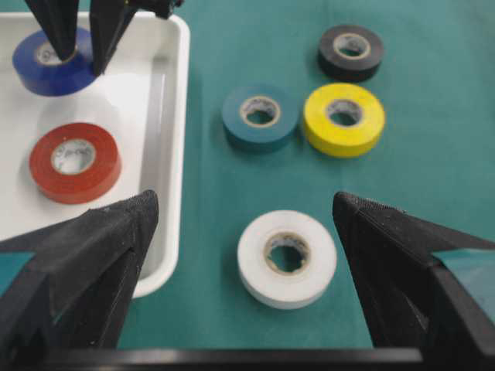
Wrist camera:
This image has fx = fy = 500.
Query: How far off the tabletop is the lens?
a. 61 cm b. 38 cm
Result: b. 38 cm
